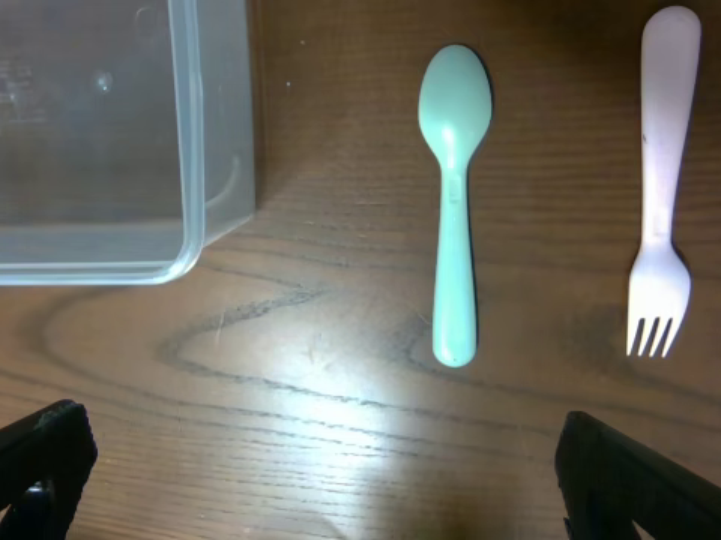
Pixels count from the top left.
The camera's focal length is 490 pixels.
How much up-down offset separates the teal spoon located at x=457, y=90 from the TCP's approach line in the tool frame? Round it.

Up: 5 centimetres

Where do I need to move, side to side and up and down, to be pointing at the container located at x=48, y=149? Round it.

Left: 16 centimetres / up: 2 centimetres

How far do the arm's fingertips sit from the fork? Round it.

21 centimetres

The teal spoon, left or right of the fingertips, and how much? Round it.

Right: 6 centimetres

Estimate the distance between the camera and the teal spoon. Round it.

23 centimetres

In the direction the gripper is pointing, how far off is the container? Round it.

22 centimetres

